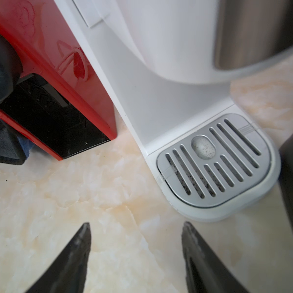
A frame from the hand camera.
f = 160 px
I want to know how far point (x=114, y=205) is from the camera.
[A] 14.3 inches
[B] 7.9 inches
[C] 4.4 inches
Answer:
B
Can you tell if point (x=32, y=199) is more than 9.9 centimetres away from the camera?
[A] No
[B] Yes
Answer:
B
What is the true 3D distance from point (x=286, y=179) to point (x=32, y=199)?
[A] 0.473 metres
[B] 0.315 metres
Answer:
B
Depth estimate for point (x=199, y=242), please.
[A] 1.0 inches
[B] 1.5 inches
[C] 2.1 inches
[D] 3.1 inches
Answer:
D
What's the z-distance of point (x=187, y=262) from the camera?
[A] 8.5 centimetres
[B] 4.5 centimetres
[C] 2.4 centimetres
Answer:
A
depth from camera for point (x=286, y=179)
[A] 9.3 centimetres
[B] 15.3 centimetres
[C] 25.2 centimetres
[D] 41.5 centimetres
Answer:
B
